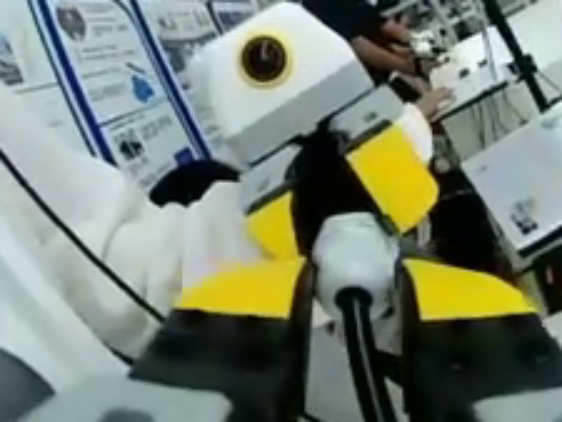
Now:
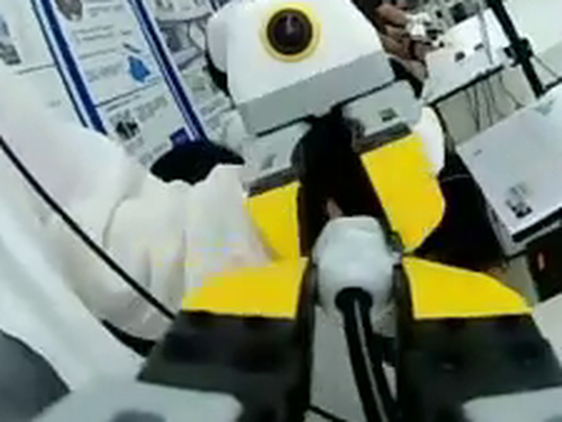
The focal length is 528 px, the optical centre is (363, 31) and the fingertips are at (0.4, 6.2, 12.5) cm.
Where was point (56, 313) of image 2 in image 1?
[55, 331]
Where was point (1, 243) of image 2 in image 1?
[0, 260]
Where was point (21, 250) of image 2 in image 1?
[20, 268]
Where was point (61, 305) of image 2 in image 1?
[60, 324]
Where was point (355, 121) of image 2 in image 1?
[343, 130]
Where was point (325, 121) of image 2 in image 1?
[316, 135]
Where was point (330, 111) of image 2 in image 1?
[319, 125]
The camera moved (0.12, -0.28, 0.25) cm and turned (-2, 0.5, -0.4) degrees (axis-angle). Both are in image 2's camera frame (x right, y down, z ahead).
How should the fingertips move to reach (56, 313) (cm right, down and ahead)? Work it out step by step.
Same point in image 1: (55, 331)
Lens distortion: too large to triangulate
Depth by eye ≈ 24.3 cm
Right of the camera ≈ -18.4 cm
Down from the camera ≈ 16.9 cm
Offset = (right, down, depth) - fingertips = (-18.4, 16.9, 24.3) - (0.4, 6.2, 12.5) = (-18.8, 10.7, 11.8) cm
Would the fingertips close on that exact spot? no
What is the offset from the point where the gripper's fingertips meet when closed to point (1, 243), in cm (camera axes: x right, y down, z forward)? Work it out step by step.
Same point in image 1: (0, 260)
Lens distortion: too large to triangulate
Depth by eye ≈ 24.4 cm
Right of the camera ≈ -21.8 cm
Down from the camera ≈ 12.8 cm
Offset = (right, down, depth) - fingertips = (-21.8, 12.8, 24.4) - (0.4, 6.2, 12.5) = (-22.2, 6.6, 11.9) cm
Would the fingertips close on that exact spot? no
